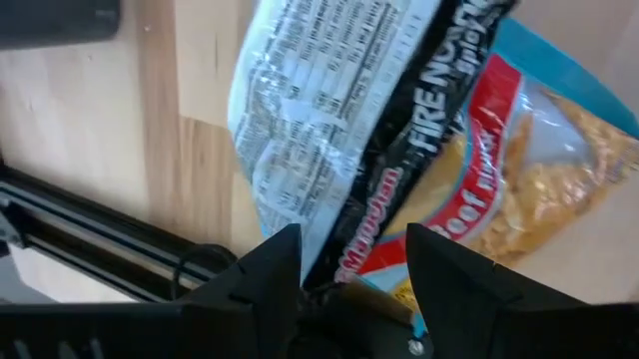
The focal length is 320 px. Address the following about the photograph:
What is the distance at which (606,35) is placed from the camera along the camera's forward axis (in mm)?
121

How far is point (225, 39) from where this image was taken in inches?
7.15

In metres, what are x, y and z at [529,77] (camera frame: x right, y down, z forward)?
(0.074, -0.038, 0.114)

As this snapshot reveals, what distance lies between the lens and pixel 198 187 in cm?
23.4

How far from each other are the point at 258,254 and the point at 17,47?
0.611 feet

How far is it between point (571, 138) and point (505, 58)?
36 millimetres

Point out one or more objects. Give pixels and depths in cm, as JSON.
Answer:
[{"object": "blue beef packet", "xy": [544, 170], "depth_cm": 11.4}, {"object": "dark Fire Noodle packet", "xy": [439, 70], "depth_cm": 11.5}]

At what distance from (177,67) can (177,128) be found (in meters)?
0.041

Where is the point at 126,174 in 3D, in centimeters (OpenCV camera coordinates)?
(-15.8, -0.7, 25.9)

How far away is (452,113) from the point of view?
4.60 inches

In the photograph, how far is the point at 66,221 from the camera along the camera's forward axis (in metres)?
0.288

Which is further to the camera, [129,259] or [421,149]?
[129,259]

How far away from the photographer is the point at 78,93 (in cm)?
24.4

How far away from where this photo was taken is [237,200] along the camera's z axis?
22.5cm

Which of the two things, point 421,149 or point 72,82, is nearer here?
point 421,149

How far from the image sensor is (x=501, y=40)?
0.376 ft

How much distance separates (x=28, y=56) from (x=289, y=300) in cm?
30.1

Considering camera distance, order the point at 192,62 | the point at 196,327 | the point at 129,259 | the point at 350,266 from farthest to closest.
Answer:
the point at 129,259 > the point at 192,62 > the point at 350,266 > the point at 196,327
